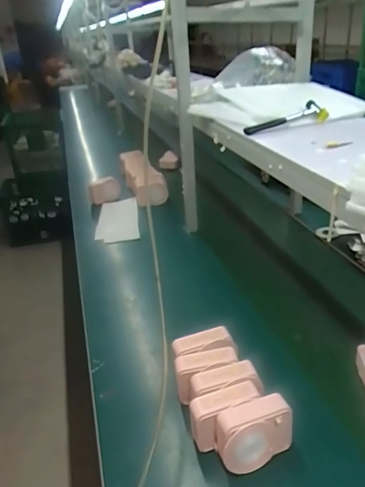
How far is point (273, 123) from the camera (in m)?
1.052
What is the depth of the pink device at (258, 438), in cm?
74.1
